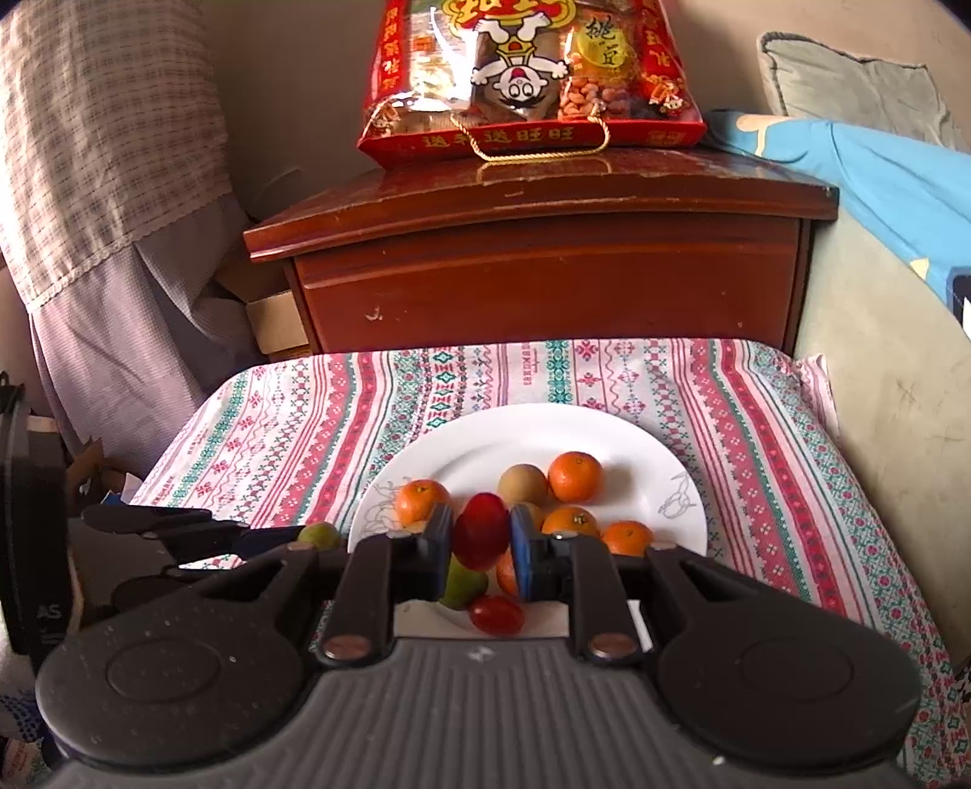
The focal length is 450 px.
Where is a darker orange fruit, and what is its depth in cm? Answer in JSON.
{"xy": [575, 475], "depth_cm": 25.4}
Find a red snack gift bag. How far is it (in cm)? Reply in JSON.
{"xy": [500, 81], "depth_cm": 39.7}
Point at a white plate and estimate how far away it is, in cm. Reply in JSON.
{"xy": [649, 488], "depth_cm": 25.9}
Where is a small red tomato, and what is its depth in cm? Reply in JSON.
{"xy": [500, 617], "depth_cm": 19.9}
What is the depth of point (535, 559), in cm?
9.7
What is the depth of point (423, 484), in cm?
26.2
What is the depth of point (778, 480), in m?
0.249
